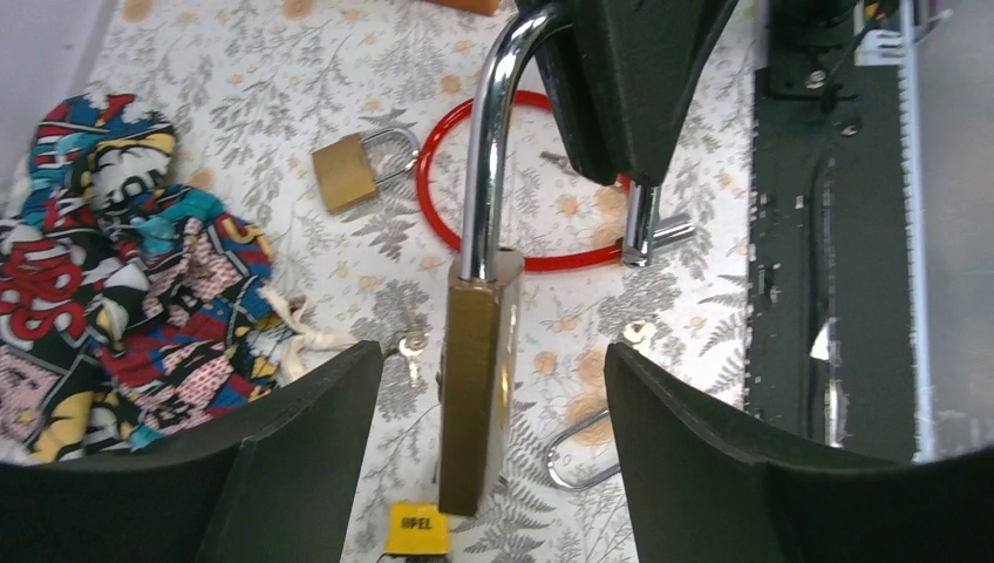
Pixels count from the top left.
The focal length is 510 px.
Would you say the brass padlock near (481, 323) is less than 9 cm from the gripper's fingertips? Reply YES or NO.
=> YES
